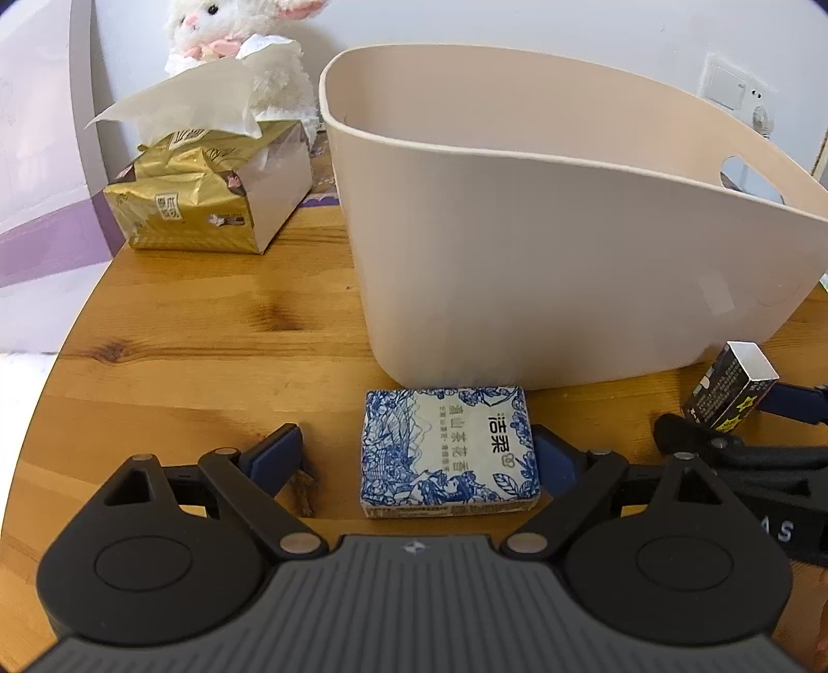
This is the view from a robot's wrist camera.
From this photo, how wide is the blue-and-white tissue pack (centimetres)? Reply in plain English.
To grasp the blue-and-white tissue pack, the gripper must open about 6.0 centimeters.
